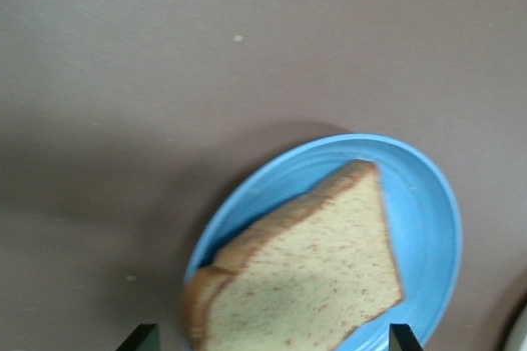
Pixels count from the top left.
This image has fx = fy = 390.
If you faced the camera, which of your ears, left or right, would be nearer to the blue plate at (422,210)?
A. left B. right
A
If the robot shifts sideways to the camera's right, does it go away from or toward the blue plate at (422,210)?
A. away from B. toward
B
